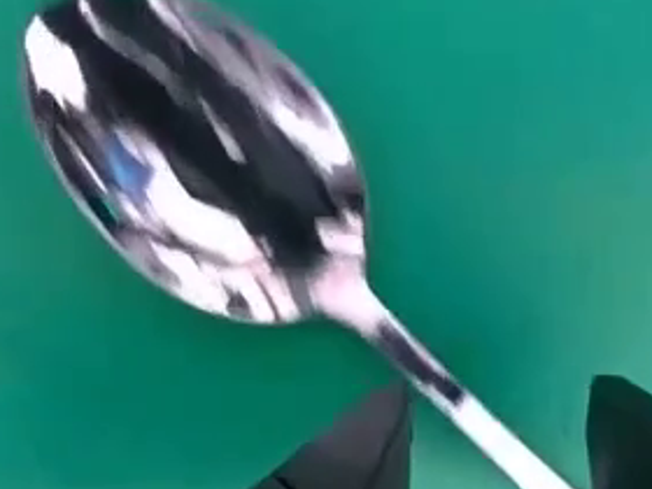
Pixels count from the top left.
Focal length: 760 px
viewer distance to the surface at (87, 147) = 10.5 cm
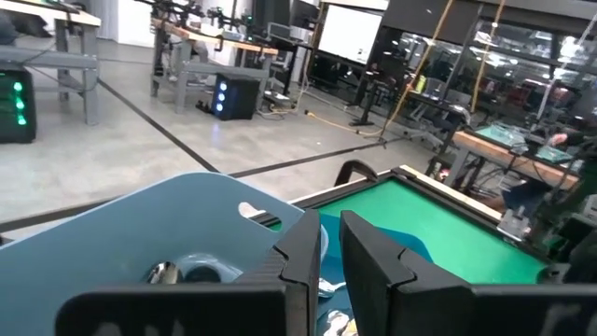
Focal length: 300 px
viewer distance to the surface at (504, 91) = 392.4 cm
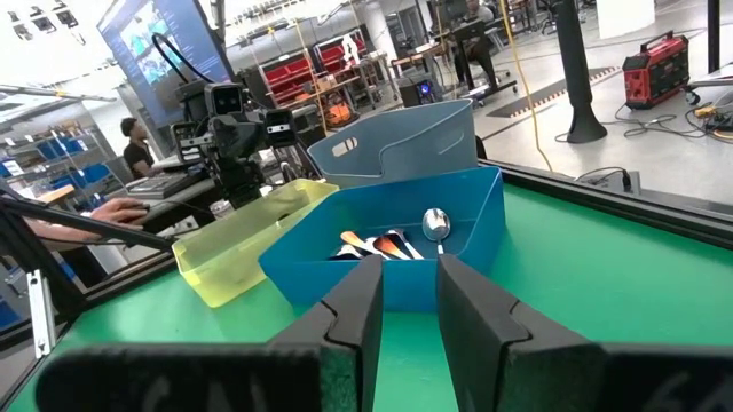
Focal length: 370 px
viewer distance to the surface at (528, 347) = 5.8 cm
